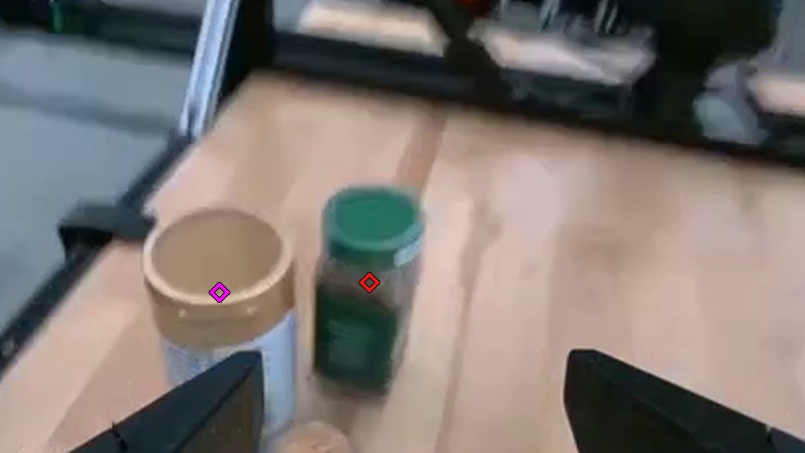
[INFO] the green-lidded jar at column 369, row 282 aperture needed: 1.7 inches
